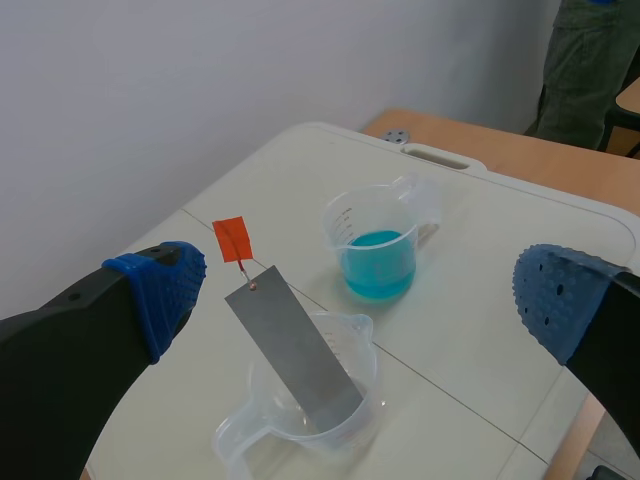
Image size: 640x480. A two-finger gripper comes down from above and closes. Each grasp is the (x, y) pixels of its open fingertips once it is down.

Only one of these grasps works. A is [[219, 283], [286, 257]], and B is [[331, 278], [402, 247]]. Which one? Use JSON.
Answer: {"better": "A", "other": "misses"}

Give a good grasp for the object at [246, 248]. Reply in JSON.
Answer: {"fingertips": [[196, 299], [306, 241]]}

